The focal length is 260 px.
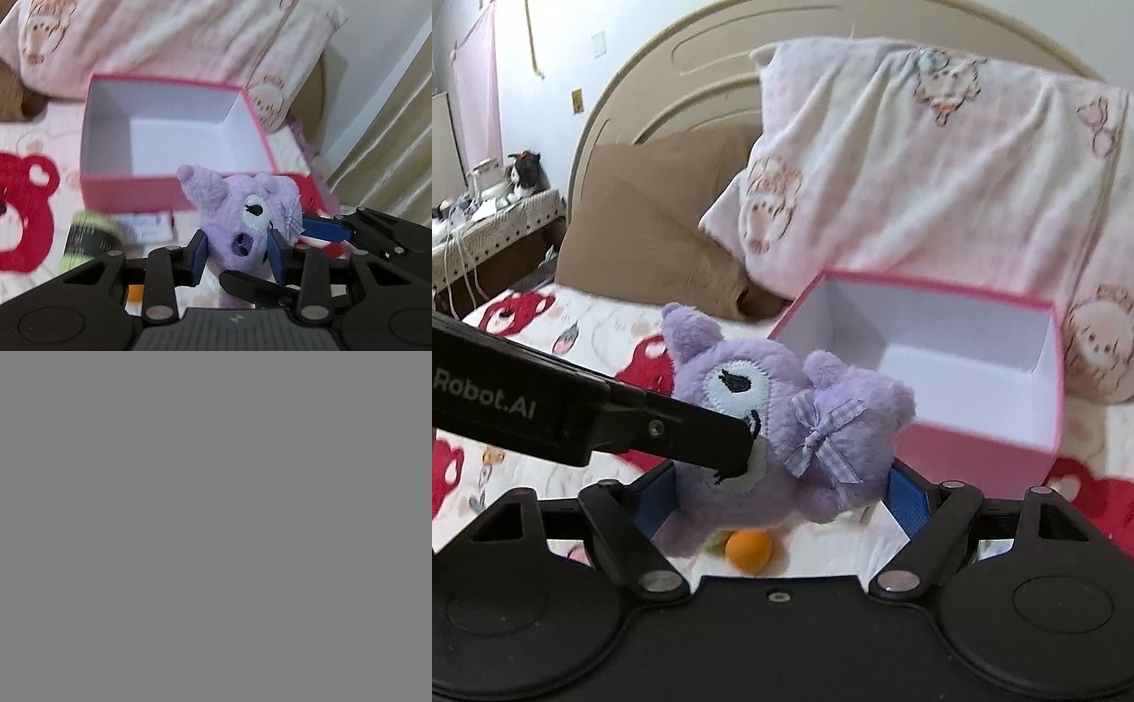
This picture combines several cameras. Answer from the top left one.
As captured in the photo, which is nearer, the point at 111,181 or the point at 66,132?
the point at 111,181

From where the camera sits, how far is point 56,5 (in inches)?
12.38

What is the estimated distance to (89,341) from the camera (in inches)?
1.89

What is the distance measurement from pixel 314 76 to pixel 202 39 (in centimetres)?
41.2

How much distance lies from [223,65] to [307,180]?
1.005 feet

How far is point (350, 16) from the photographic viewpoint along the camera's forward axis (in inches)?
24.50

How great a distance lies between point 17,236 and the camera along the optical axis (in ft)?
0.986

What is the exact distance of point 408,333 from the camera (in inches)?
1.63

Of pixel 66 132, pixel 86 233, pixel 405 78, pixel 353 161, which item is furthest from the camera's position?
pixel 353 161

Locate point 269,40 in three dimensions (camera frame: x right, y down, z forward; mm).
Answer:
(102, -273, 477)

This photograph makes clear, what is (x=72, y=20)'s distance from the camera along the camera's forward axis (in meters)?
0.341

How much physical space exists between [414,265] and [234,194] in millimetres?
132

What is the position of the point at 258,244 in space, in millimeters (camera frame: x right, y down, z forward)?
(24, 40, 148)

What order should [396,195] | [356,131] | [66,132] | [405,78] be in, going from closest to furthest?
1. [66,132]
2. [405,78]
3. [396,195]
4. [356,131]

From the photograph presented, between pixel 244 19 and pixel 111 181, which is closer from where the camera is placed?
pixel 111 181

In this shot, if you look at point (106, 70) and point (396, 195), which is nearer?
point (106, 70)

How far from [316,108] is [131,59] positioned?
2.048 feet

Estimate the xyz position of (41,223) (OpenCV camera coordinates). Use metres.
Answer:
(-0.262, 0.070, 0.329)

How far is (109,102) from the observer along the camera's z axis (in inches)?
17.45

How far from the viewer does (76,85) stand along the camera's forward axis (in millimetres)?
423

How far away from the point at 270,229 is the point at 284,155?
0.470 m

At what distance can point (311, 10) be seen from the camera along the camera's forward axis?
1.488ft

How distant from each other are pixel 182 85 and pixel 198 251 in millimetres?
394
